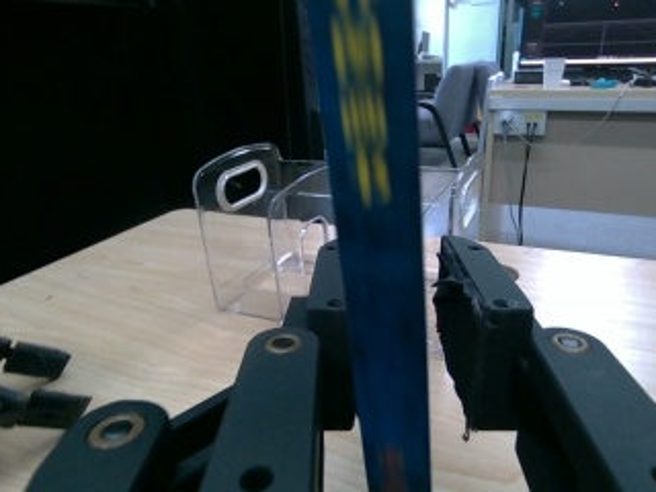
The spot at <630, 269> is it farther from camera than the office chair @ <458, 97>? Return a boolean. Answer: false
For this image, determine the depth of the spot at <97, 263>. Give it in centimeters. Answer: Maybe 61.0 cm.
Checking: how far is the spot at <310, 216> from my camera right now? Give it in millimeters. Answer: Estimated at 463 mm.
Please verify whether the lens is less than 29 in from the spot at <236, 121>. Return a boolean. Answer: false
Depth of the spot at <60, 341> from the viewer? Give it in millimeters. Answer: It's about 447 mm away.
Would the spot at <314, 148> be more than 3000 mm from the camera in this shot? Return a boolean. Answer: false
